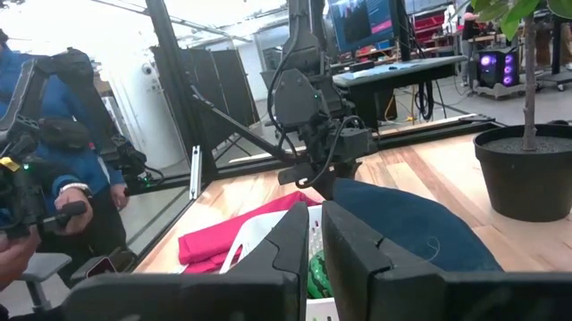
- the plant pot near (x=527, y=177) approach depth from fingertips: 22 centimetres
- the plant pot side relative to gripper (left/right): Right
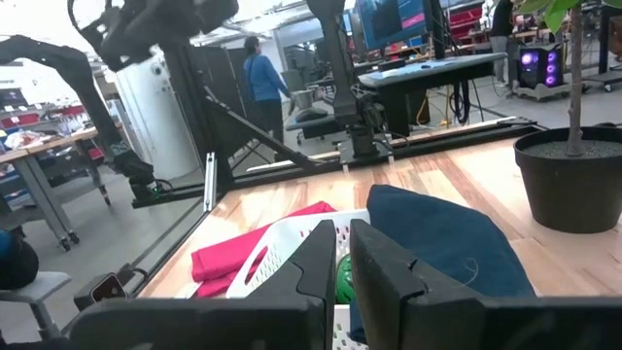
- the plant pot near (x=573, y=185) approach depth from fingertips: 22 centimetres
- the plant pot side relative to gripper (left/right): Right
